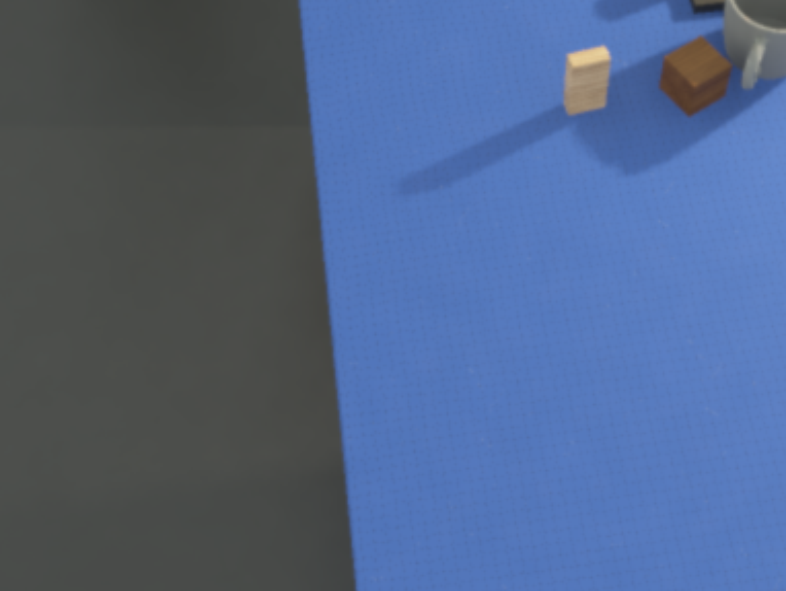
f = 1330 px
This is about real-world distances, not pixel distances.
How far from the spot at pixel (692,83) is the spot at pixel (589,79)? 0.08 m
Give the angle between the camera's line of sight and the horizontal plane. 60 degrees
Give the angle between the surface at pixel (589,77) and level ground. 90 degrees
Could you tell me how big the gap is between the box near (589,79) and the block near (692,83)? 0.05 m
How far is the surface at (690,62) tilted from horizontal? 1 degree
